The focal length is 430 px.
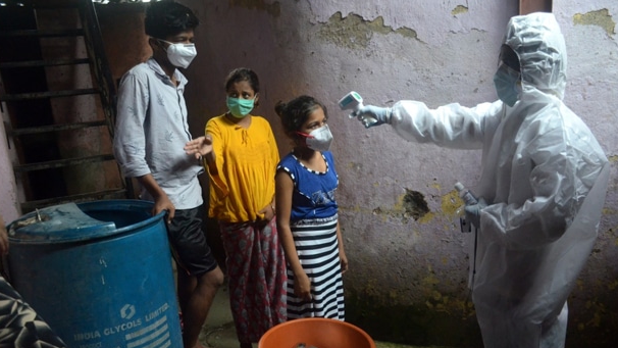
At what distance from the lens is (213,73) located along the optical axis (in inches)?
120

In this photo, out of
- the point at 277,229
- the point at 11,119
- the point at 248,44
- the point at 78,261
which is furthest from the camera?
the point at 11,119

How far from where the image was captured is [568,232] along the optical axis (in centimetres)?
158

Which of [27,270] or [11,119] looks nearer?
[27,270]

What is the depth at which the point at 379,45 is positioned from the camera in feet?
7.54

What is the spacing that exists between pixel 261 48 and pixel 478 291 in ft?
5.90

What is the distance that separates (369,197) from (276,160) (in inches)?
22.3

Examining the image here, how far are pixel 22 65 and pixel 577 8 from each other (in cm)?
357

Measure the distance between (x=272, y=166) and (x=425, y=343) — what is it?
1380 mm

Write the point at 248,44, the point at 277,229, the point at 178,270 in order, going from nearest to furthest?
1. the point at 277,229
2. the point at 178,270
3. the point at 248,44

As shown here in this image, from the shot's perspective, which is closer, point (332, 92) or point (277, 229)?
point (277, 229)

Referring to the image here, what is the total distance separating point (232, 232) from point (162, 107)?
2.37ft

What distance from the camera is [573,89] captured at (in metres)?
2.08

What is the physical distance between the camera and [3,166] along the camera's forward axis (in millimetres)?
2410

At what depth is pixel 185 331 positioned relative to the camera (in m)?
2.28

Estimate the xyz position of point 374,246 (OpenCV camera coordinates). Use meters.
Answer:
(0.38, 0.42, 2.51)

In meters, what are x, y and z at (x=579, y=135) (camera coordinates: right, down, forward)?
(0.91, -0.13, 1.46)

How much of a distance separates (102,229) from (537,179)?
148 centimetres

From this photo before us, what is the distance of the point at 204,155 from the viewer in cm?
206

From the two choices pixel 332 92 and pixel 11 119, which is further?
pixel 11 119

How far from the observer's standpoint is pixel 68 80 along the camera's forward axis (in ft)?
13.6

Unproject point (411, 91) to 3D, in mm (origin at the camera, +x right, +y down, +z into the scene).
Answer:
(542, -437, 2291)

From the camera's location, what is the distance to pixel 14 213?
248 centimetres
